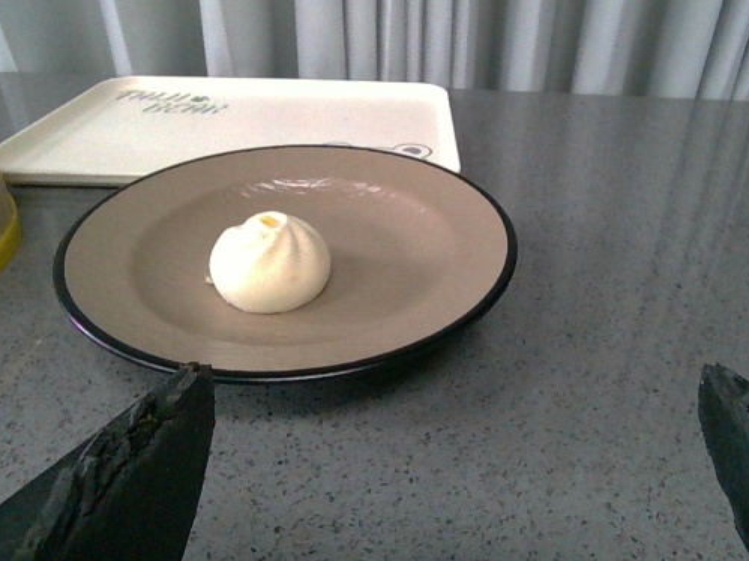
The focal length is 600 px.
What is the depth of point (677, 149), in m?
0.56
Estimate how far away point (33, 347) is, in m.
0.30
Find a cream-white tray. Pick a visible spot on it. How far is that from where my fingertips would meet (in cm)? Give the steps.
Where the fingertips would meet: at (442, 381), depth ≈ 10.0 cm
Cream-white tray: at (135, 126), depth ≈ 58.8 cm
Ahead = object depth - fingertip depth = 58.8 - 10.0 = 48.8 cm
Right of the fingertips ≈ -26.4 cm
Down from the fingertips ≈ -14.2 cm
Straight-line distance = √(ahead² + right² + down²) = √(48.8² + (-26.4)² + (-14.2)²) = 57.3 cm
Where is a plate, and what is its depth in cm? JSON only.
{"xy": [422, 246], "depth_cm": 33.6}
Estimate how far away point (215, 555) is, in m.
0.21
